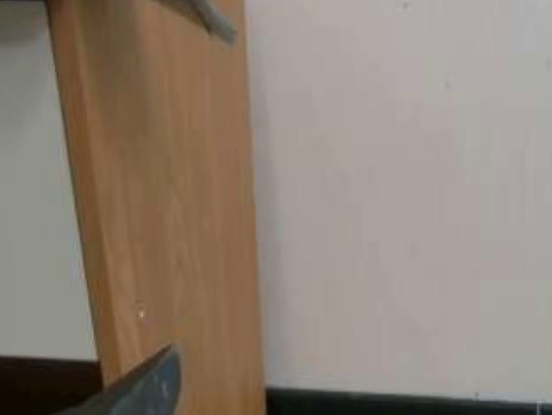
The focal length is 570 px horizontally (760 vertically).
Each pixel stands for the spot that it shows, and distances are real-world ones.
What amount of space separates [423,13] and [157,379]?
0.56 meters

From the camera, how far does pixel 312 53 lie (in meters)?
0.65

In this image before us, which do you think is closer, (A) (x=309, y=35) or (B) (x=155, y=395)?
(B) (x=155, y=395)

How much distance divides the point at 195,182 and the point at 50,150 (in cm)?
15.8

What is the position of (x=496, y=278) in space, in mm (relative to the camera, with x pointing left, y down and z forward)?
(-274, 64, 673)

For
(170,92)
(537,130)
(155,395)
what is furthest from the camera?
(537,130)

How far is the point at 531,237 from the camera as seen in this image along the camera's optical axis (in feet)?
2.14

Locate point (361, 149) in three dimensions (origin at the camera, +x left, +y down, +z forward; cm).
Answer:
(-10.2, -5.1, 66.4)

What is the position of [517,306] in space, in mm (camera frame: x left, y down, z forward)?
(-305, 91, 677)

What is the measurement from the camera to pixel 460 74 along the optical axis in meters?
0.62

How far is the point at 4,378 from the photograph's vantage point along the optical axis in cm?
76.6

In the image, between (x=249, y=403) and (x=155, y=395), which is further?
(x=249, y=403)

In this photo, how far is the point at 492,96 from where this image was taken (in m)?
0.62

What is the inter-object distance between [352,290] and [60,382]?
375 mm

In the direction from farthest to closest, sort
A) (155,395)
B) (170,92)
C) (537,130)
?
(537,130), (170,92), (155,395)

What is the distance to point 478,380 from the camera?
71.2 centimetres

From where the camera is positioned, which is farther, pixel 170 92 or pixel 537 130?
pixel 537 130

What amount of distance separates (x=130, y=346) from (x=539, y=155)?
48.5 centimetres

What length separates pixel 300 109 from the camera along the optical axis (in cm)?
66.5

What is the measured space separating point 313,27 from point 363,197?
0.508ft

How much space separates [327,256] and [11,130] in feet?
1.41

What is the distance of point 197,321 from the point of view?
0.48 metres

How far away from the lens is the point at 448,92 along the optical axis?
2.069 feet
